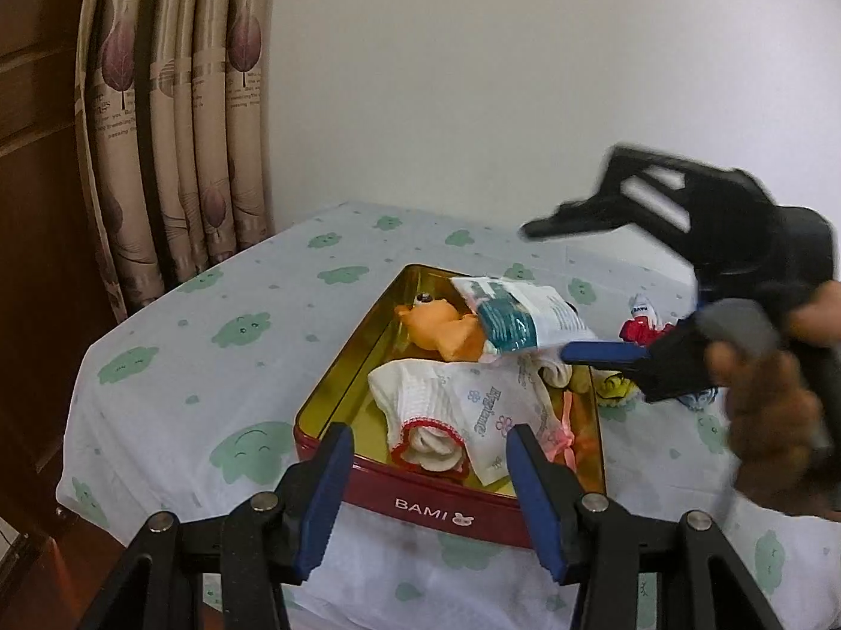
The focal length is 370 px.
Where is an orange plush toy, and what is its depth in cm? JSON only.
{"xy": [436, 329], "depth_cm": 30.3}
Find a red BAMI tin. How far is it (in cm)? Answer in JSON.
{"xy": [436, 508], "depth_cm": 18.0}
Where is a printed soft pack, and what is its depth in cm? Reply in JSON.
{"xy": [499, 409], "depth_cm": 23.3}
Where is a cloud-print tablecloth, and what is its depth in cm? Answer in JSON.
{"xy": [226, 338], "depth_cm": 30.9}
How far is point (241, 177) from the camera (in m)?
0.69
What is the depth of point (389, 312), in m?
0.33
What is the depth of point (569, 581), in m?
0.06
